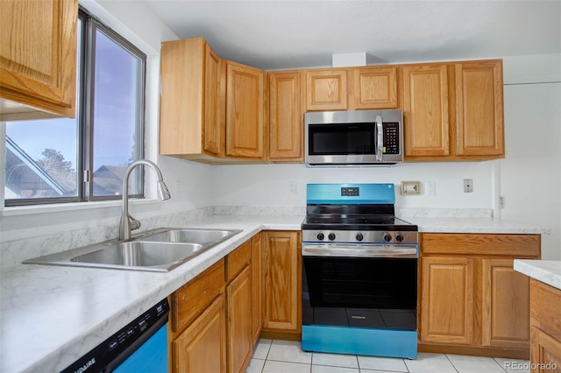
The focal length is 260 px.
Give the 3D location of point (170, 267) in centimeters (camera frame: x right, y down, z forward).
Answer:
(-37, 27, 89)

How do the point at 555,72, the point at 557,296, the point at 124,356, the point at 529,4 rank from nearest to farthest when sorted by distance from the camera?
the point at 124,356 < the point at 557,296 < the point at 529,4 < the point at 555,72

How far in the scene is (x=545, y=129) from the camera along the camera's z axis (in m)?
2.31

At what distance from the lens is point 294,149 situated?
2.24 metres

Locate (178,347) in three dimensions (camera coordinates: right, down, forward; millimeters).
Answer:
(-339, 534, 878)

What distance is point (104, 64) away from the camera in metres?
1.50

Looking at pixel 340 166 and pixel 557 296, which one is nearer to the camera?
pixel 557 296

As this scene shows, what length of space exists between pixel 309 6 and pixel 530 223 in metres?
2.57

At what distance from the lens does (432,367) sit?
1760 millimetres

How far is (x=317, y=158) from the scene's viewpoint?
84.6 inches

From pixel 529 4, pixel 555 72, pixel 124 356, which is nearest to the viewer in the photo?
pixel 124 356

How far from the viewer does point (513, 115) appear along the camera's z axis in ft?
7.70

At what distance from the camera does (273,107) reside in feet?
7.43

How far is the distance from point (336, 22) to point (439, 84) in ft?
3.18

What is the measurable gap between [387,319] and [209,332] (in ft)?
4.35

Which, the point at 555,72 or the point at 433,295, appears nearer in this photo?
the point at 433,295

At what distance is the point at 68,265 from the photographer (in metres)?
0.94

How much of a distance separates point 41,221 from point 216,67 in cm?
147

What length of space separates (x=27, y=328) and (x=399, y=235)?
6.16 feet

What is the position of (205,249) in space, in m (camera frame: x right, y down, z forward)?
(-0.33, 0.27, 1.16)

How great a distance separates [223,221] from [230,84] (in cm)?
109

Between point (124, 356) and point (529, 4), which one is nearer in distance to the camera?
point (124, 356)

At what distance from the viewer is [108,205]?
1.37m
